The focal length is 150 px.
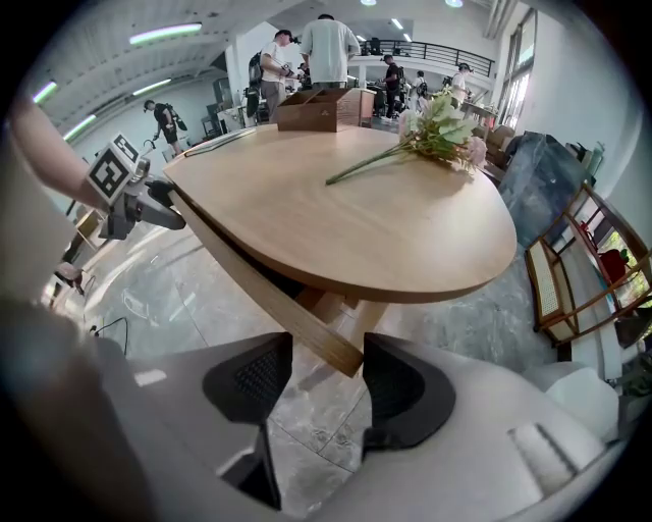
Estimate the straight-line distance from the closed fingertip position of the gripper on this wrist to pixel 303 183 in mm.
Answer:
125

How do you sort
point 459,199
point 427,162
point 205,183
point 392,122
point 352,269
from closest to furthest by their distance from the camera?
point 352,269
point 459,199
point 205,183
point 427,162
point 392,122

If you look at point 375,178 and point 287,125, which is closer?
point 375,178

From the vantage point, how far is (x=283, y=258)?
0.078 meters

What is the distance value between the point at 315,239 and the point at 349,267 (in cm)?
2.6

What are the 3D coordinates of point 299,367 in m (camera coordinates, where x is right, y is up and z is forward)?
(-0.087, -0.319, 0.390)

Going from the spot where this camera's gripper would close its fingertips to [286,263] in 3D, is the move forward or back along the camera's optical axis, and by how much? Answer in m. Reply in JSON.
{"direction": "back", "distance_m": 0.030}

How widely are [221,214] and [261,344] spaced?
0.099 metres

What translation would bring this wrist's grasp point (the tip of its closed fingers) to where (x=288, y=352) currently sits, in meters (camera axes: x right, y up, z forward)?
(-0.018, -0.006, -0.020)

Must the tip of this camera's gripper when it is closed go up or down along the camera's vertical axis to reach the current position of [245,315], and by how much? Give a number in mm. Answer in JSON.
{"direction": "down", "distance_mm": 148}

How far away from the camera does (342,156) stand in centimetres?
17.8

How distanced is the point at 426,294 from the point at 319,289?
5.9cm

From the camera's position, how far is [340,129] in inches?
12.36

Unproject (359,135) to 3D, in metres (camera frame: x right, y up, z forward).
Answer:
(0.068, 0.278, 0.287)

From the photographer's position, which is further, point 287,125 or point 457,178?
point 287,125

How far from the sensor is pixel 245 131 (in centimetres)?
38.5

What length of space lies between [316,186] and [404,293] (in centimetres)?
10.8

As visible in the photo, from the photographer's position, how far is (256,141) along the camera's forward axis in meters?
0.287

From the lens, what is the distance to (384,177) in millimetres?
138

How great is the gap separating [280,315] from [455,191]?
0.678ft

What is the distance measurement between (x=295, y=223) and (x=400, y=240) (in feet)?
0.212

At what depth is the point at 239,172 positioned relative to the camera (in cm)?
15.9

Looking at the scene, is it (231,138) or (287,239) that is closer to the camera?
(287,239)

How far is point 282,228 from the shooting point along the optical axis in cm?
9.1

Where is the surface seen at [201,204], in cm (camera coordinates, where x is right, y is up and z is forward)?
(-12.9, 5.5, 12.4)

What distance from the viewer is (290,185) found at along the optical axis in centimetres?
12.8

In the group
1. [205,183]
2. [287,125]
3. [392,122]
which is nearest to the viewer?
[205,183]
